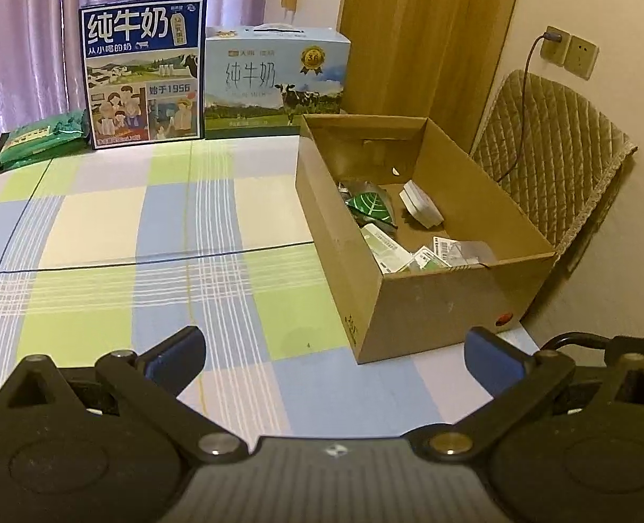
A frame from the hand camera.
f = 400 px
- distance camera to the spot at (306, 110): 29.1 inches
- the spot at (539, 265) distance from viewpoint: 14.6 inches
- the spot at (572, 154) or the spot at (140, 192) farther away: The spot at (572, 154)
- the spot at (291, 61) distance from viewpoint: 26.0 inches
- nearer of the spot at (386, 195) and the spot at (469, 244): The spot at (469, 244)
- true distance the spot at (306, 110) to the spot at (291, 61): 4.3 inches
